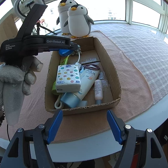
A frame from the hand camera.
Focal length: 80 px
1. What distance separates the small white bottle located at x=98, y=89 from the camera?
198 millimetres.
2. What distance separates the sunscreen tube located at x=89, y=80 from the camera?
209 millimetres.
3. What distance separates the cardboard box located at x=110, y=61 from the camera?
198 millimetres.
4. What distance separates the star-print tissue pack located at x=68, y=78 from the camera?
169 millimetres.
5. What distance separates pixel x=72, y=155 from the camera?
143 millimetres.
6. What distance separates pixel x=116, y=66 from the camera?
264 millimetres.
